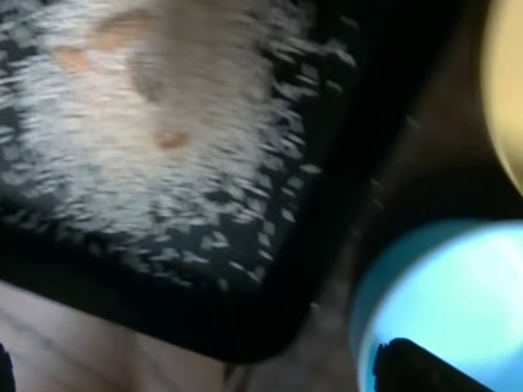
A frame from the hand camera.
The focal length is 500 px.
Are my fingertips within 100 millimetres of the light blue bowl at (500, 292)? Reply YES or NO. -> NO
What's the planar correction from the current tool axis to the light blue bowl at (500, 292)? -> 158 millimetres right, then 86 millimetres down
